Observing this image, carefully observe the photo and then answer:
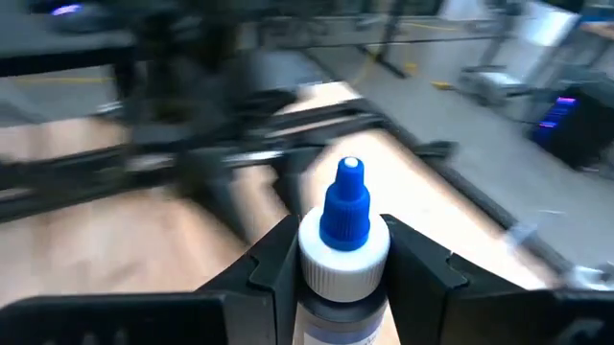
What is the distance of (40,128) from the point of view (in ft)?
1.48

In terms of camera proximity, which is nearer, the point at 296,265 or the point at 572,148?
the point at 296,265

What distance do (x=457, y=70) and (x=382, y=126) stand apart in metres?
3.33

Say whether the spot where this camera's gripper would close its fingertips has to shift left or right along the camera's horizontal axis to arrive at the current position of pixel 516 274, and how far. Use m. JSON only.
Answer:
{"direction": "right", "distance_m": 0.259}

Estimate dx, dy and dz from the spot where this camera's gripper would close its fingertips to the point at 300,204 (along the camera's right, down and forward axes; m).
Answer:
(-0.021, 0.008, 0.153)

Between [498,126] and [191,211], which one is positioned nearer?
[191,211]

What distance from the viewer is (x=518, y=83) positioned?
2.95m

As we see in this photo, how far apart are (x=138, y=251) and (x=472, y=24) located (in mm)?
6058

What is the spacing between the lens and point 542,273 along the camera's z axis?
416 millimetres

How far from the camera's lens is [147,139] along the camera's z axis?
0.629 feet

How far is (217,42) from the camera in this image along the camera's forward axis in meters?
0.24

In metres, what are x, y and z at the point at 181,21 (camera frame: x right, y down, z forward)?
(-0.097, -0.113, 0.229)

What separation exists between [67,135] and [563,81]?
125.50 inches

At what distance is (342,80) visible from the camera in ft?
9.11

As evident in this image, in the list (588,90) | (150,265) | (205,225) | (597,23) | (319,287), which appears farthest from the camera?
(597,23)

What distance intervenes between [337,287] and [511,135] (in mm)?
3020

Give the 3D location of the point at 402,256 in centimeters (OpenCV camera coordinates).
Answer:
(2.3, 2.1, 7.9)

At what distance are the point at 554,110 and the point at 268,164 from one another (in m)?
2.94

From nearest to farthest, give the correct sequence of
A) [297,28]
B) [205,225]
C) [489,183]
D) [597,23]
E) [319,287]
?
[319,287] → [205,225] → [489,183] → [597,23] → [297,28]

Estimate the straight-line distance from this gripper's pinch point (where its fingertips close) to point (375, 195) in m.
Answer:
0.38

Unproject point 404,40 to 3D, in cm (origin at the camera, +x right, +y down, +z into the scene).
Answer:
(114.4, -166.3, 387.0)

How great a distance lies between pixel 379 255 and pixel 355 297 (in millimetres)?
13

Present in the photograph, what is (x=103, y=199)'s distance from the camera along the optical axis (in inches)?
14.98

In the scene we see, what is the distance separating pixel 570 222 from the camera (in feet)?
6.18

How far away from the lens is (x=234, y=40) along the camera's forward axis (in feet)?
0.77

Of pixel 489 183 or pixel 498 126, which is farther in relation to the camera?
pixel 498 126

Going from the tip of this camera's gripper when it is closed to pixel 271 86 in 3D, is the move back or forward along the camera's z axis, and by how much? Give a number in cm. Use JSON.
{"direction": "forward", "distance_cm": 11.4}
